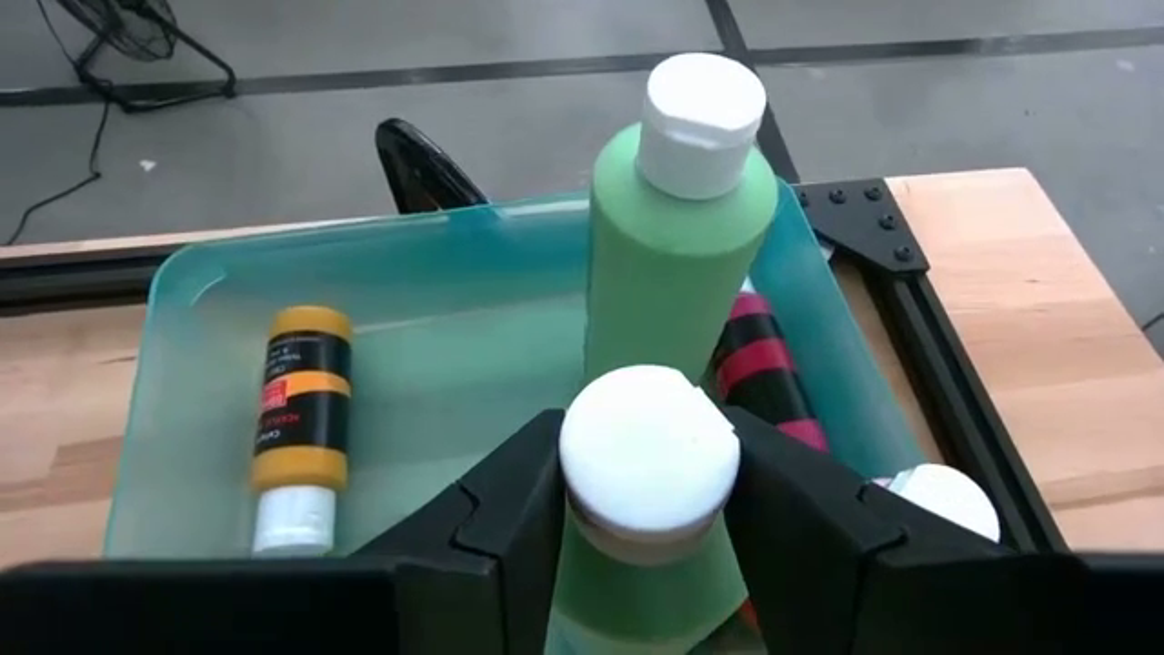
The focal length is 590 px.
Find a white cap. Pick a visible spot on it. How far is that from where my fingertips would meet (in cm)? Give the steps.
Where the fingertips would meet: pixel (651, 428), depth ≈ 10.9 cm
White cap: pixel (704, 102), depth ≈ 13.7 cm
Ahead = object depth − fingertip depth = 13.7 − 10.9 = 2.8 cm
Right of the fingertips ≈ 1.5 cm
Down from the fingertips ≈ -7.1 cm
Straight-line distance = √(ahead² + right² + down²) = √(2.8² + 1.5² + (-7.1)²) = 7.8 cm
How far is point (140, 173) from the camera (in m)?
1.46
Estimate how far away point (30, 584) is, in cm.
3.4
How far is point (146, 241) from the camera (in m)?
0.30
